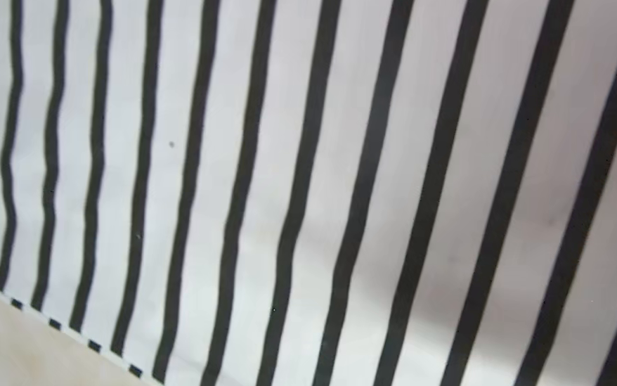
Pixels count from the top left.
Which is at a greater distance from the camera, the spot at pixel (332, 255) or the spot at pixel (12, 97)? the spot at pixel (12, 97)
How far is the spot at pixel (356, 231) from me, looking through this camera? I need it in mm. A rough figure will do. 133 mm
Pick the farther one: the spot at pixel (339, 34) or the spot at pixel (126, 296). the spot at pixel (126, 296)
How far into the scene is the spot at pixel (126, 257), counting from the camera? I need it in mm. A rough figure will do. 176 mm
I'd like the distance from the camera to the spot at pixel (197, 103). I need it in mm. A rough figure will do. 150 mm
